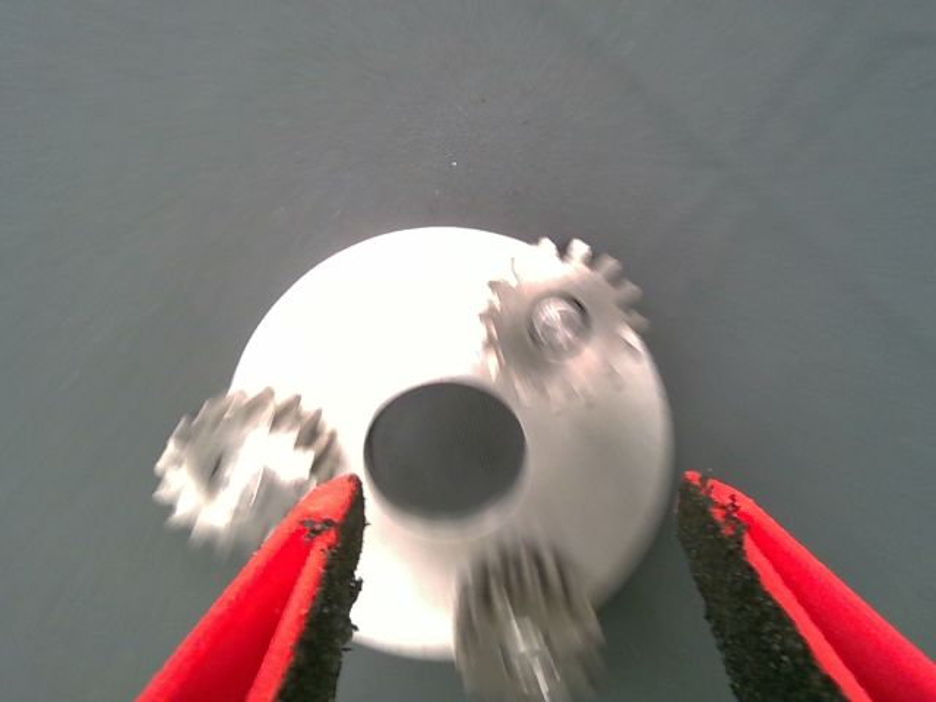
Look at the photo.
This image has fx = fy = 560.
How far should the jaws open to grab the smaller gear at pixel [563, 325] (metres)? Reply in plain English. Width-wise, the smaller gear at pixel [563, 325] comes in at 0.044 meters.
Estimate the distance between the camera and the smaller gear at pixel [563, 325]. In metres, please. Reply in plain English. The camera sees the smaller gear at pixel [563, 325] at a depth of 0.159 meters.
